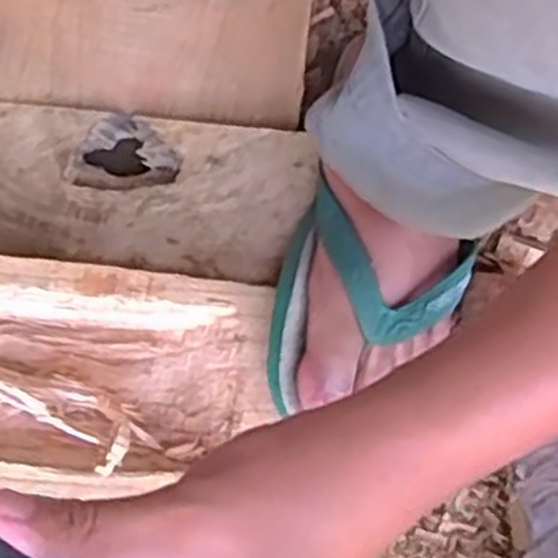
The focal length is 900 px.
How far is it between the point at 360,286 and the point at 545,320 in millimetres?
158

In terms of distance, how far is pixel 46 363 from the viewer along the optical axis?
0.468m

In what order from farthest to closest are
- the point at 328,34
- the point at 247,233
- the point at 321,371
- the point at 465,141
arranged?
the point at 328,34
the point at 247,233
the point at 321,371
the point at 465,141

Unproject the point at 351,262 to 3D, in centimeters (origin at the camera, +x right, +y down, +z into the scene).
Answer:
(3.5, -0.8, 44.3)

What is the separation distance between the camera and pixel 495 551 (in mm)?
478

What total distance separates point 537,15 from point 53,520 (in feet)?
0.625

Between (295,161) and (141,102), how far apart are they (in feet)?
0.316

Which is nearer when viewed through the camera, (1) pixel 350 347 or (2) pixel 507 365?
(2) pixel 507 365

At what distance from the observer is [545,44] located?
21.3 centimetres

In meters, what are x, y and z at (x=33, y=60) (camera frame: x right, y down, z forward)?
(-0.141, -0.126, 0.509)

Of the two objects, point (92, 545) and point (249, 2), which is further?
point (249, 2)

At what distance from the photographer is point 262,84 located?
1.726 feet

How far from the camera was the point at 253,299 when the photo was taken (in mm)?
470

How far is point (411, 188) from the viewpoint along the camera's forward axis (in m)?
0.360

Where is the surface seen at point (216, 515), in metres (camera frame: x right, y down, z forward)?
(-0.019, 0.070, 0.267)

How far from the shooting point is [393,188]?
0.368 meters

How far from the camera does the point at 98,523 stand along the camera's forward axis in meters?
0.267

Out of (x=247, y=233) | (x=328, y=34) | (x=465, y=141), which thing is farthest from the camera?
(x=328, y=34)

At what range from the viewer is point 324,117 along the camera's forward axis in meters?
0.374

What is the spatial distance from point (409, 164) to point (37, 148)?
242mm

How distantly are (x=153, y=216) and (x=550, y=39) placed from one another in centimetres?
31.7

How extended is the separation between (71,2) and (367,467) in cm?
35.4
